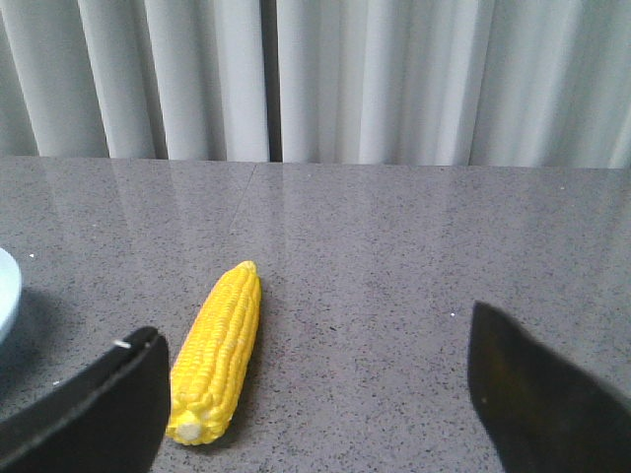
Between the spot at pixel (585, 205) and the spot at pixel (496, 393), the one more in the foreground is the spot at pixel (496, 393).
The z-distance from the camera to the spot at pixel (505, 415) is 99 mm.
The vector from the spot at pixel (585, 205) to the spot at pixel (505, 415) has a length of 590 mm.
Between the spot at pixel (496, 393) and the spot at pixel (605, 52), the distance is 696 mm.
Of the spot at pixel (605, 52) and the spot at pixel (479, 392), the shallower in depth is the spot at pixel (479, 392).
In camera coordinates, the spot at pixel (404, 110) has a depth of 703 mm.
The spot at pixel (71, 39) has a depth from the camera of 688 mm.
